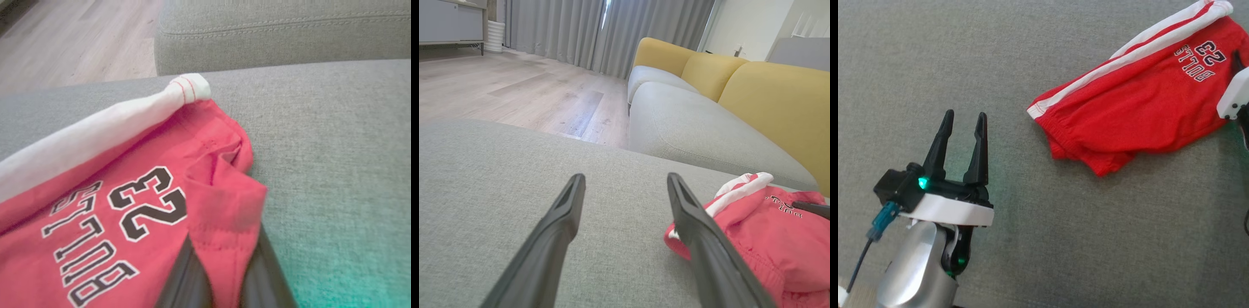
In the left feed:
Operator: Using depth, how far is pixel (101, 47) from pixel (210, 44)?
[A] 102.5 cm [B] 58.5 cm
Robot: [A]
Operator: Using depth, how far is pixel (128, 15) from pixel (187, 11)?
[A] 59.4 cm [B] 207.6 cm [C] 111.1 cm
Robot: [C]
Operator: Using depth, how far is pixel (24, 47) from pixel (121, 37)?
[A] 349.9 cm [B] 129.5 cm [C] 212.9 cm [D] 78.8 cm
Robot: [D]
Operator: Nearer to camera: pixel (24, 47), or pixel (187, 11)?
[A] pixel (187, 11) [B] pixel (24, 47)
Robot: [A]
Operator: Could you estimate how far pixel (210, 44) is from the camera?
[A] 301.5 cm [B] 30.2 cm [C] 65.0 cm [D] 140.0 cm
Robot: [B]
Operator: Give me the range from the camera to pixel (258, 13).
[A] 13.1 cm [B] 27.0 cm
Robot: [B]
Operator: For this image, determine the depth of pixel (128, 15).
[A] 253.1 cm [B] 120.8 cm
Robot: [B]
